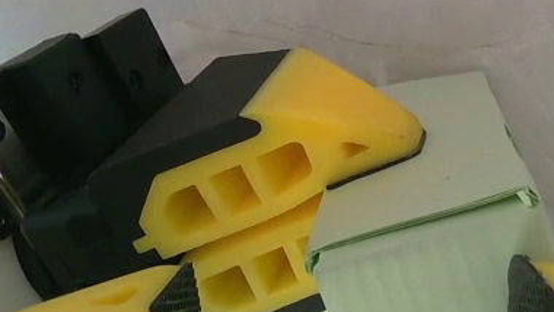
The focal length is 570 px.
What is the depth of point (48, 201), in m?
0.131
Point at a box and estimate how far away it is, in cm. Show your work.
Location: (416, 241)
Edge pixels: (326, 308), (546, 220)
Apparent span = sqrt((546 - 326)**2 + (308 - 220)**2) = 237 px
Actual span ~ 4.1 cm
Depth = focal length * actual span / apparent span = 570 * 4.1 / 237 = 9.9 cm
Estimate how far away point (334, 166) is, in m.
0.124
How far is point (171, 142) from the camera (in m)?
0.120
